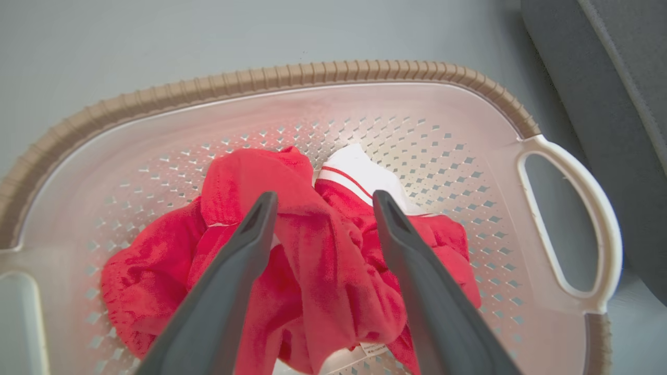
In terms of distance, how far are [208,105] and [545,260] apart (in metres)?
0.231

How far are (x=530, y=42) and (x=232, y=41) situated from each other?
47.0 centimetres

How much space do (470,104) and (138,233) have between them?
241 millimetres

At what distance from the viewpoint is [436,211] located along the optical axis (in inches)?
9.55

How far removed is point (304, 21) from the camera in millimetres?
338

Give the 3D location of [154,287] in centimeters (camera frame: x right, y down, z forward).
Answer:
(-10.8, 6.6, 15.0)

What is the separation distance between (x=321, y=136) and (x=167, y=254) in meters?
0.134

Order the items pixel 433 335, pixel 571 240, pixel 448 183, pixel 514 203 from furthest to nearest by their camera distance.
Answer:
1. pixel 571 240
2. pixel 448 183
3. pixel 514 203
4. pixel 433 335

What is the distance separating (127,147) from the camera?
12.6 cm

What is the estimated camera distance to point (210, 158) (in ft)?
0.561

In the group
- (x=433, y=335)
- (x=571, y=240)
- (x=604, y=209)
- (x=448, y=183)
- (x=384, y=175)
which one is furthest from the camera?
(x=571, y=240)

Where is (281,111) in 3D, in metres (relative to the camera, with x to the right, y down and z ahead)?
(-0.032, -0.042, 0.155)

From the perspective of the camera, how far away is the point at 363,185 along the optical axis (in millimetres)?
227

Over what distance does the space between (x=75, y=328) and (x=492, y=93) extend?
0.269 metres

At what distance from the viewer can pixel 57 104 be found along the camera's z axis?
10.05 inches

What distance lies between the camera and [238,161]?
16.7cm

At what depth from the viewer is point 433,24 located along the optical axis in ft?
1.249

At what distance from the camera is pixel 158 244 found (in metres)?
0.161

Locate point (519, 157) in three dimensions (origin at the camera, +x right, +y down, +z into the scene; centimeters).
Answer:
(12.5, -1.5, 16.8)

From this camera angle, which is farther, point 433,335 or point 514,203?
point 514,203

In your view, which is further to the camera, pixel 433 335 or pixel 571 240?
pixel 571 240

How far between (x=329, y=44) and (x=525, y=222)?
0.299 meters

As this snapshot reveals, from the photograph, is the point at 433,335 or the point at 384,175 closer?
the point at 433,335
